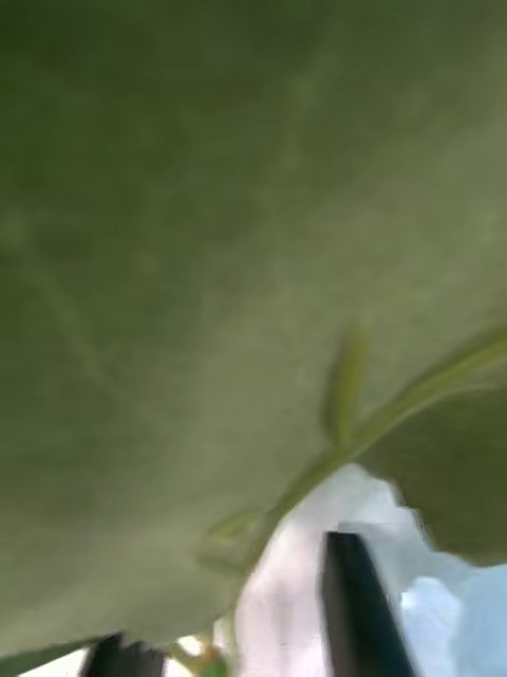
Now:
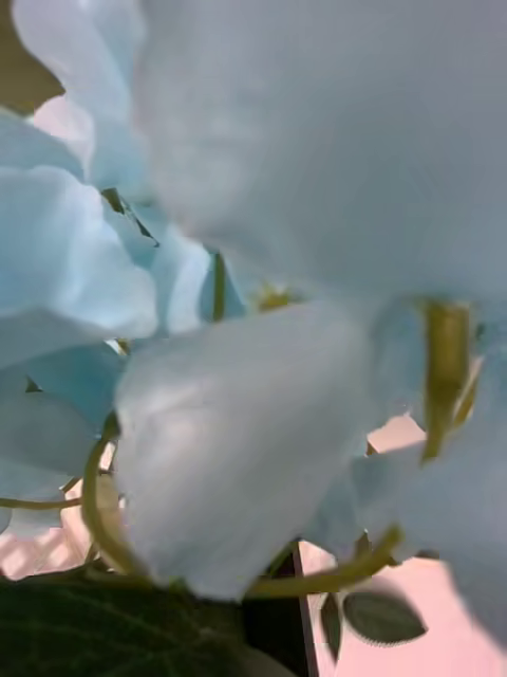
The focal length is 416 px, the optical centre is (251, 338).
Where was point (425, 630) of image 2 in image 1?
out of view
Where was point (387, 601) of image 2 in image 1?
out of view
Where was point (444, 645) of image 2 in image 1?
out of view
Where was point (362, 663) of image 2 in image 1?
out of view
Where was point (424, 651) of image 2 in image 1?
out of view
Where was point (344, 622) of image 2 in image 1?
out of view
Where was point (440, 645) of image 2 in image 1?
out of view
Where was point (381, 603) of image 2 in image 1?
out of view
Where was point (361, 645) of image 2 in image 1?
out of view
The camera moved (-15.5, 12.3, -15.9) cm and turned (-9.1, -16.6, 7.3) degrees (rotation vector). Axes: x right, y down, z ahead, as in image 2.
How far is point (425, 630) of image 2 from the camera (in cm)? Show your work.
Match in image 1: out of view, so can't triangulate
Estimated depth ≈ 35.4 cm
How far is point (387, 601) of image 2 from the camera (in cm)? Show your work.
Match in image 1: out of view, so can't triangulate
Estimated depth ≈ 35.2 cm
